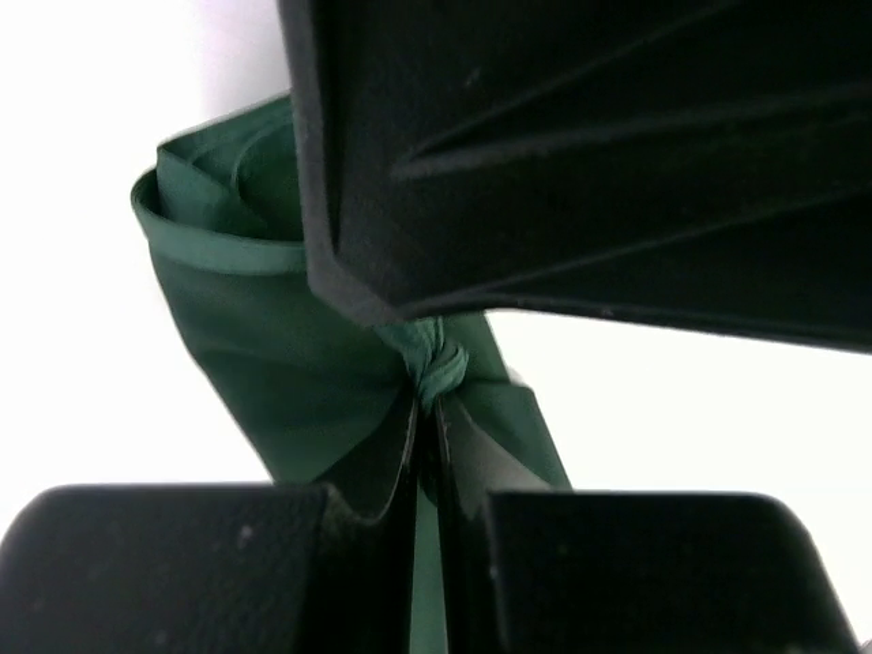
how far is the hand from the dark green napkin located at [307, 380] at the finger tips
Answer:
0.035 m.
